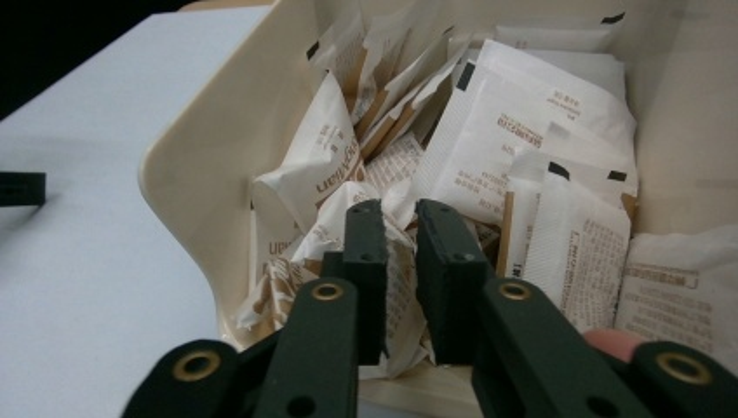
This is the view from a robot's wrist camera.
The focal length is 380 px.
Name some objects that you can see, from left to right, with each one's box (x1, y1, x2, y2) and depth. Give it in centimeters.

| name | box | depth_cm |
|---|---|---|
| beige plastic bin | [139, 0, 738, 416] | 12.4 |
| white paper packet | [252, 73, 364, 233] | 13.8 |
| black plastic part | [254, 279, 359, 418] | 6.1 |
| white paper packet | [291, 181, 379, 275] | 11.6 |
| white paper packet | [306, 0, 366, 96] | 16.1 |
| white paper packet | [350, 0, 440, 124] | 14.6 |
| white paper packet | [366, 132, 423, 199] | 15.3 |
| black plastic part | [416, 200, 489, 364] | 8.6 |
| black plastic part | [473, 279, 653, 418] | 6.2 |
| white paper packet | [477, 40, 635, 155] | 13.3 |
| white paper packet | [494, 14, 625, 52] | 15.2 |
| white paper packet | [496, 150, 630, 279] | 10.5 |
| white paper packet | [522, 164, 630, 333] | 10.6 |
| white paper packet | [526, 51, 627, 103] | 14.7 |
| white paper packet | [614, 225, 738, 373] | 9.8 |
| black plastic part | [627, 341, 738, 418] | 6.1 |

